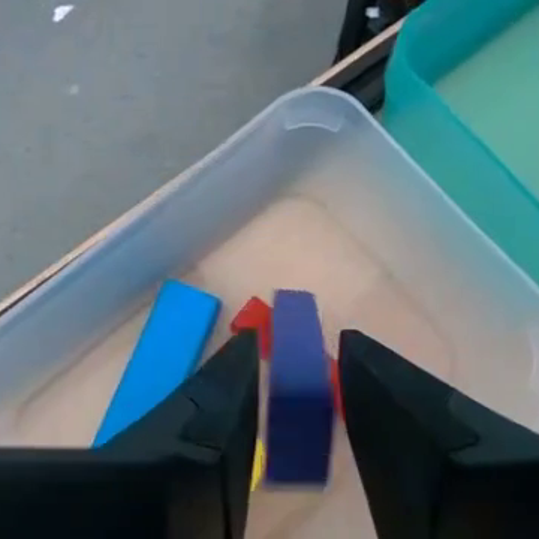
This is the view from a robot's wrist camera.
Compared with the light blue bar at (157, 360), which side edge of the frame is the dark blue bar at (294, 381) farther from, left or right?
left
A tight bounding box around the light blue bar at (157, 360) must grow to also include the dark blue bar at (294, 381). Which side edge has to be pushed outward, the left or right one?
right
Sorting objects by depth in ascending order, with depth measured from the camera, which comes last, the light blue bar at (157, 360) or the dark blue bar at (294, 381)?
the light blue bar
